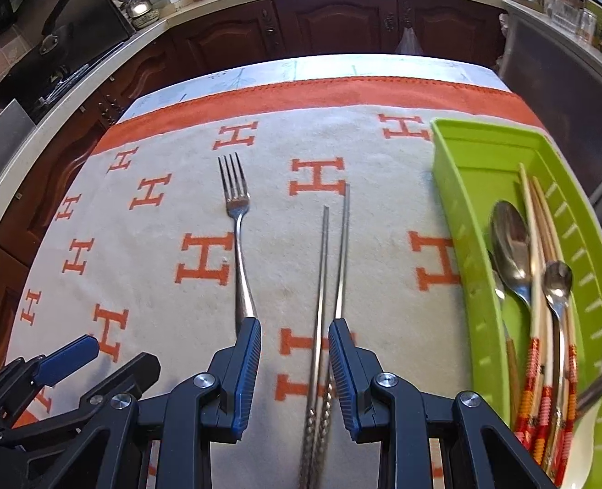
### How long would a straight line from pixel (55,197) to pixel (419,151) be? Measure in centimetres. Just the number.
60.2

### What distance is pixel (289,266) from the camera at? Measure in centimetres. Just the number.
19.0

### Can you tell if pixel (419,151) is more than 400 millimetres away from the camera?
no

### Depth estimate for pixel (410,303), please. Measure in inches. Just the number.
6.4

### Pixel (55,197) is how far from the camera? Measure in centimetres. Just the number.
38.4

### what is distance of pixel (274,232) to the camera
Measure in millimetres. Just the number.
207

